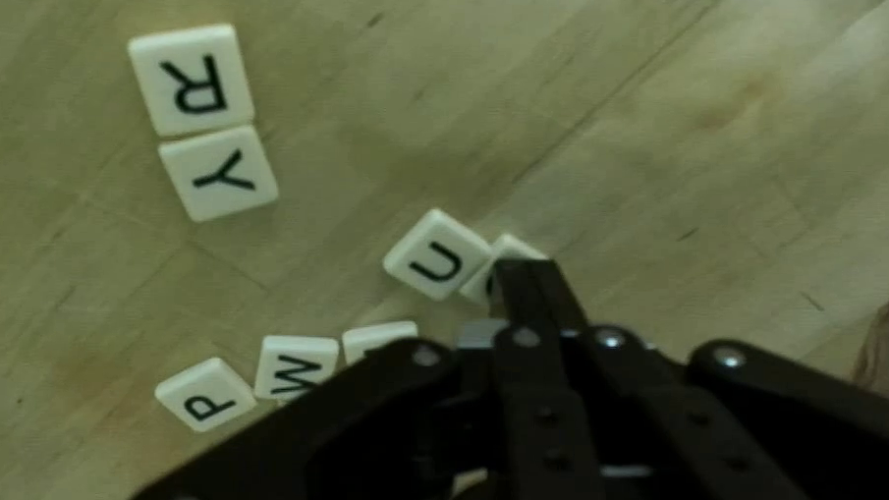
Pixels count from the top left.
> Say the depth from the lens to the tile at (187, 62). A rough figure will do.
13 centimetres
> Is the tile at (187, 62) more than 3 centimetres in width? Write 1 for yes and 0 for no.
0
